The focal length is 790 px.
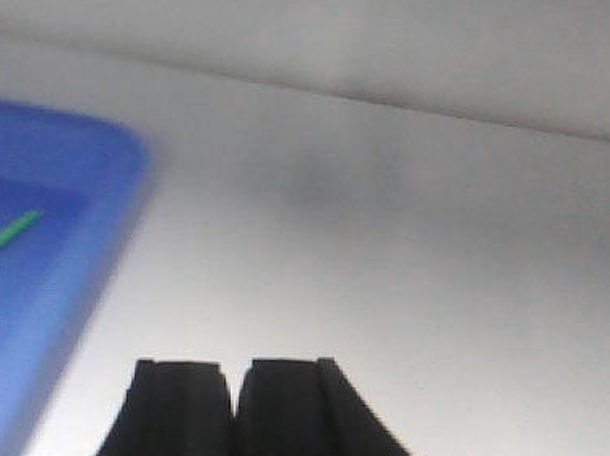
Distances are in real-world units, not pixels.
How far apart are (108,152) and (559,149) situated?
0.860ft

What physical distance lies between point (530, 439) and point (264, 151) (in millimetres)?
202

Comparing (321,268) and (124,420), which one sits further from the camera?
(321,268)

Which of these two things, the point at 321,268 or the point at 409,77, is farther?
the point at 409,77

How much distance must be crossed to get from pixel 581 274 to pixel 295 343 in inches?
5.76

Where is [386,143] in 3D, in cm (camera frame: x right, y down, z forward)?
(4.6, -4.8, 45.0)

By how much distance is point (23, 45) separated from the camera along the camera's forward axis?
0.487 metres

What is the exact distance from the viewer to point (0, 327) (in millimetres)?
287

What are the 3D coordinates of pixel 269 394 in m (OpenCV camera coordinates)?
(-0.005, 0.022, 0.107)

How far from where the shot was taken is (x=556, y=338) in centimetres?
33.8

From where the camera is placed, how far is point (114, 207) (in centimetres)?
30.9

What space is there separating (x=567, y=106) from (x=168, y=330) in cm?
29.9

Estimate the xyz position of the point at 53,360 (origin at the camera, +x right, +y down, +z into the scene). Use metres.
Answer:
(-0.092, 0.049, 0.284)

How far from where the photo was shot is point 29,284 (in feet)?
1.009

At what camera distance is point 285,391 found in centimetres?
10.8

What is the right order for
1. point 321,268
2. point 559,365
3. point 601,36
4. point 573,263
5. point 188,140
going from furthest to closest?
1. point 601,36
2. point 188,140
3. point 573,263
4. point 321,268
5. point 559,365

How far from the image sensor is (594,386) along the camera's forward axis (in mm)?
319

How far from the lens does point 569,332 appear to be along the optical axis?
1.124 ft

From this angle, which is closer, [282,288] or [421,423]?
[421,423]

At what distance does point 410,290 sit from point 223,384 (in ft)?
0.802

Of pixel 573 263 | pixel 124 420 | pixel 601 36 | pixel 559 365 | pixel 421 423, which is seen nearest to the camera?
pixel 124 420

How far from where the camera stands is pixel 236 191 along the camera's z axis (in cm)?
38.9

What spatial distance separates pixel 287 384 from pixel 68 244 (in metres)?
0.199
